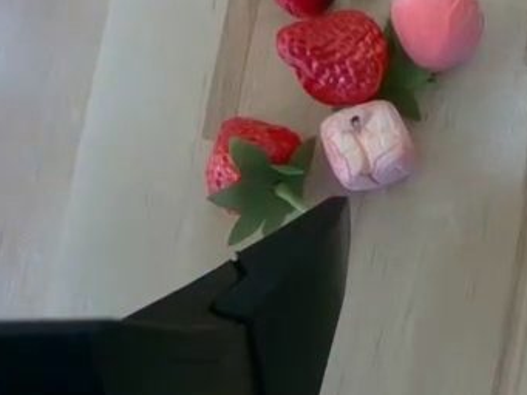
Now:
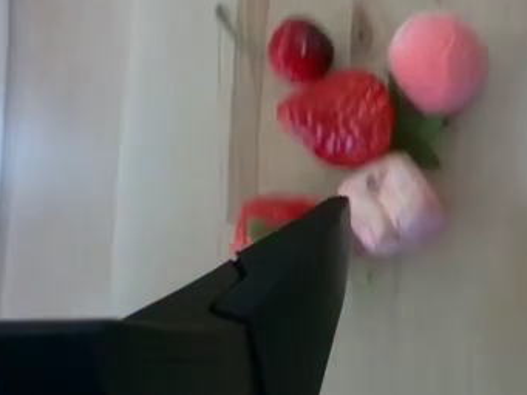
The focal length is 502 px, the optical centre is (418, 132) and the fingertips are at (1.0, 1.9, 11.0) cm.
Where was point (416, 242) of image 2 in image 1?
[387, 184]
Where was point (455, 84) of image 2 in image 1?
[451, 44]
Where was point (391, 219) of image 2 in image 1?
[369, 160]
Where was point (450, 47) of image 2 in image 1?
[453, 8]
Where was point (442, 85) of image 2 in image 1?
[440, 43]
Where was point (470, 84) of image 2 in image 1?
[465, 47]
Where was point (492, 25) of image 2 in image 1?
out of view
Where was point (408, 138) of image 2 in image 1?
[396, 87]
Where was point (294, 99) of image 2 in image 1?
[293, 30]
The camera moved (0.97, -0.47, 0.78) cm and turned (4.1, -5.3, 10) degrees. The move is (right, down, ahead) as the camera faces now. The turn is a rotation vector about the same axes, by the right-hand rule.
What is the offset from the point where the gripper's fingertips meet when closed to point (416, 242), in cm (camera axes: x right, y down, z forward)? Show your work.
In image 1: (387, 184)
Lens distortion: small
With the camera's turn undone = (387, 184) rotated by (-4.1, 5.3, -10) degrees = (446, 221)
Parallax in x = 446 - 416 = 30 px
Pixels from centre = 446 - 418 = 28 px
Depth = (focal length * move right - pixels from centre * move ahead) / parallax = (502 * 0.97 - 28 * 0.78) / 30 = (486.94 - 21.84) / 30 = 465.1 / 30 = 15.5 cm
Right of the camera = (x - centre x) * depth / focal length = (416 - 418) * 15.5 / 502 = -0.1 cm
Down from the camera = (y - centre y) * depth / focal length = (242 - 132) * 15.5 / 502 = 3.4 cm
Offset = (right, down, depth) - fingertips = (-0.1, 3.4, 15.5) - (1.0, 1.9, 11.0) = (-1.1, 1.5, 4.5) cm
Would the fingertips close on that exact spot? no
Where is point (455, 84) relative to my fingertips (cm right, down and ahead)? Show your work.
In image 1: (451, 44)
Lens distortion: small
With the camera's turn undone = (451, 44) rotated by (-4.1, 5.3, -10) degrees = (485, 71)
Parallax in x = 485 - 455 = 30 px
Pixels from centre = 485 - 418 = 67 px
Depth = (focal length * move right - pixels from centre * move ahead) / parallax = (502 * 0.97 - 67 * 0.78) / 30 = (486.94 - 52.26) / 30 = 434.68 / 30 = 14.5 cm
Right of the camera = (x - centre x) * depth / focal length = (455 - 418) * 14.5 / 502 = 1.1 cm
Down from the camera = (y - centre y) * depth / focal length = (84 - 132) * 14.5 / 502 = -1.4 cm
Offset = (right, down, depth) - fingertips = (1.1, -1.4, 14.5) - (1.0, 1.9, 11.0) = (0.1, -3.3, 3.5) cm
Would the fingertips close on that exact spot? no
